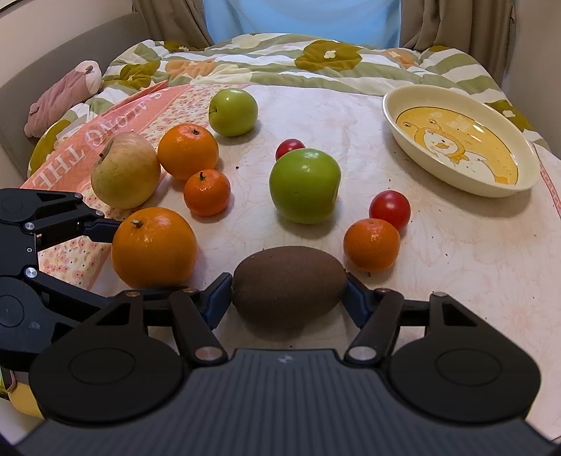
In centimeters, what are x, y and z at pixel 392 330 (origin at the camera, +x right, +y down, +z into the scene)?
(3.2, 3.4, 6.7)

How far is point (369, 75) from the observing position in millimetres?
721

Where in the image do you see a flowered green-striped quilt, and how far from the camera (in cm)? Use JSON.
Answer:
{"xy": [281, 60], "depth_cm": 88.4}

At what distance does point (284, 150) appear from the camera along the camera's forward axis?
22.0 cm

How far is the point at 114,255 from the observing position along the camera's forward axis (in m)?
0.143

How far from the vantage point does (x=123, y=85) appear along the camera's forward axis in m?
0.816

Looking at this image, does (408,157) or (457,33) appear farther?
(457,33)

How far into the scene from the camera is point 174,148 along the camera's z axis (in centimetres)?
21.1

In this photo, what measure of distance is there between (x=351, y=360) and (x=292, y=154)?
0.148 m

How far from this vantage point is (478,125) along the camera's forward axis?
26.3 cm

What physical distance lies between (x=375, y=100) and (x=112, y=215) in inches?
13.66

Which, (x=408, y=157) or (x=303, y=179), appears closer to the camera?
(x=303, y=179)

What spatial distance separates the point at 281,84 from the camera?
754 mm

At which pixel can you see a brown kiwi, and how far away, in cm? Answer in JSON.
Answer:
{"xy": [289, 281], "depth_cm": 11.7}

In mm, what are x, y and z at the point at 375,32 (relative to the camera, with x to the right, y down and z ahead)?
(512, -1027, 1136)

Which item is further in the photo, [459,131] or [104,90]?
[104,90]

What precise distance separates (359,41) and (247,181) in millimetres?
1426

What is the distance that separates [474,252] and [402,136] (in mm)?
117

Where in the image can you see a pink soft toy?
[63,98]

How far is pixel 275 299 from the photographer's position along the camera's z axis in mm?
116
